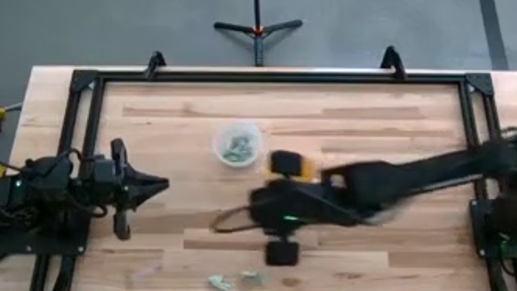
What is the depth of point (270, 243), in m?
0.788
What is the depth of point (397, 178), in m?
0.672
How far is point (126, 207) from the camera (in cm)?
86.9
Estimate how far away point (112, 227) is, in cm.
83.6
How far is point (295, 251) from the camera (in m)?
0.804
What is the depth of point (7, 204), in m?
0.838
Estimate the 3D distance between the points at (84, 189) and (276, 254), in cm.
35.4
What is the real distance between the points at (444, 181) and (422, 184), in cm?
2.8
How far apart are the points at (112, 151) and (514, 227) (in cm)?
74.0
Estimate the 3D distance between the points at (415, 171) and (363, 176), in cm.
6.9
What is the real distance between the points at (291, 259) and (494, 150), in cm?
34.5
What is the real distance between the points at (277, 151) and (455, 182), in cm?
28.1
